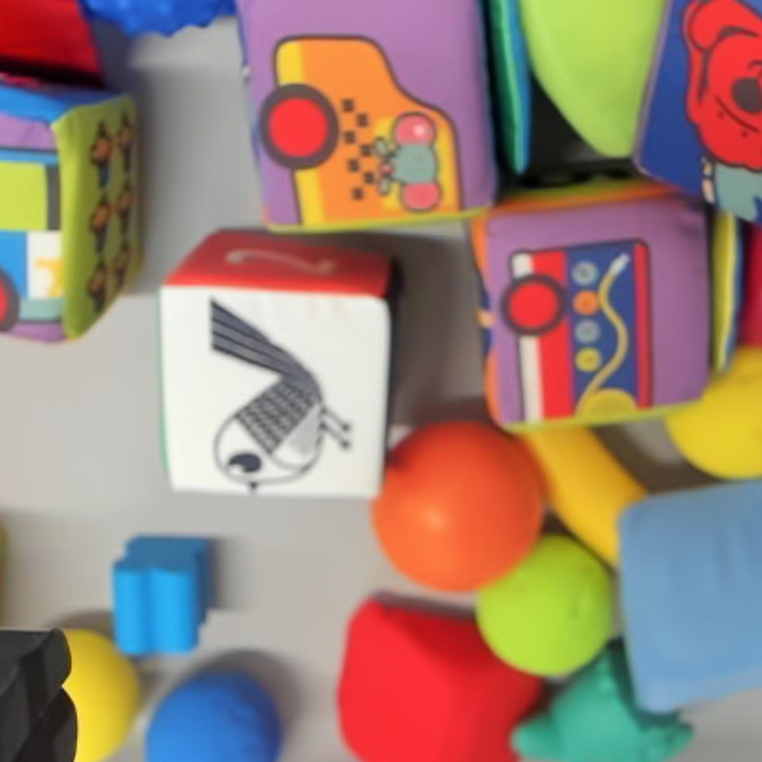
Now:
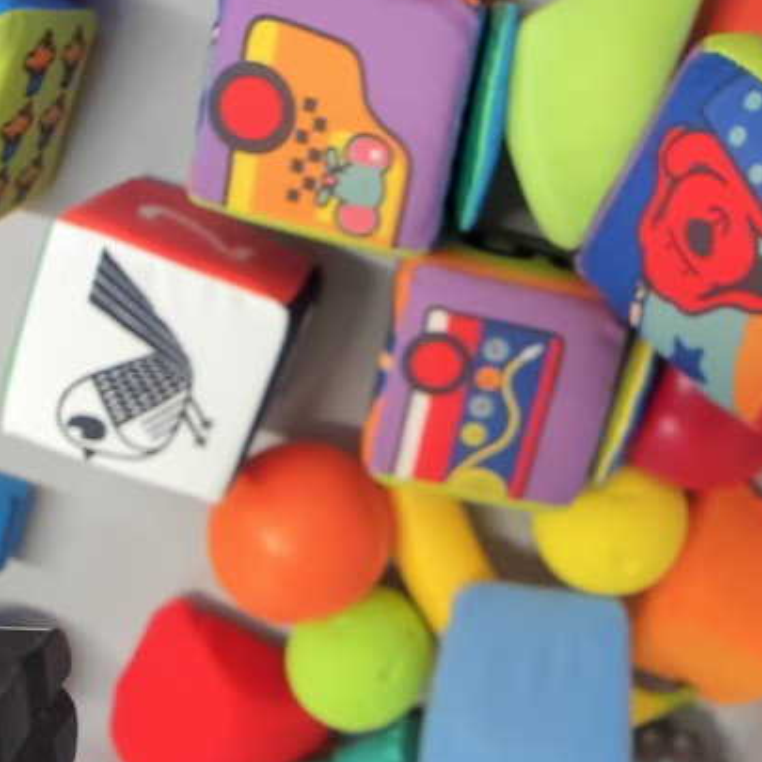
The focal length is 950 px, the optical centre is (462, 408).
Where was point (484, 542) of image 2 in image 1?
[626, 464]
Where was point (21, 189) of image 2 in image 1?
[119, 274]
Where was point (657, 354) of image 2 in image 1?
[741, 222]
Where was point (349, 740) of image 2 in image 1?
[561, 685]
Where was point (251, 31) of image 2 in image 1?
[276, 57]
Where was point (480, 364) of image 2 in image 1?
[574, 291]
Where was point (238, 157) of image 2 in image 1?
[299, 176]
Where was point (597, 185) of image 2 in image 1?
[632, 85]
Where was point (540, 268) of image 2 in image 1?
[602, 184]
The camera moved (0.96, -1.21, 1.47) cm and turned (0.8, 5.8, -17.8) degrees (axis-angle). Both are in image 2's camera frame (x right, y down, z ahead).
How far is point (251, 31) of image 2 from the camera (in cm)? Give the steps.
In image 1: (276, 57)
Lens distortion: small
With the camera's turn undone = (276, 57) rotated by (-0.8, -5.8, 17.8) degrees = (294, 10)
Parallax in x = 294 - 251 = 43 px
Pixels from centre = 294 - 462 = -168 px
Depth = (focal length * move right - pixels from centre * move ahead) / parallax = (950 * 0.96 - (-168) * 1.47) / 43 = (912 - (-246.96)) / 43 = 1158.96 / 43 = 27.0 cm
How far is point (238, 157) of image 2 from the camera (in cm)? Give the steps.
In image 1: (299, 176)
Lens distortion: small
With the camera's turn undone = (299, 176) rotated by (-0.8, -5.8, 17.8) degrees = (279, 131)
Parallax in x = 279 - 238 = 41 px
Pixels from centre = 279 - 462 = -183 px
Depth = (focal length * move right - pixels from centre * move ahead) / parallax = (950 * 0.96 - (-183) * 1.47) / 41 = (912 - (-269.01)) / 41 = 1181.01 / 41 = 28.8 cm
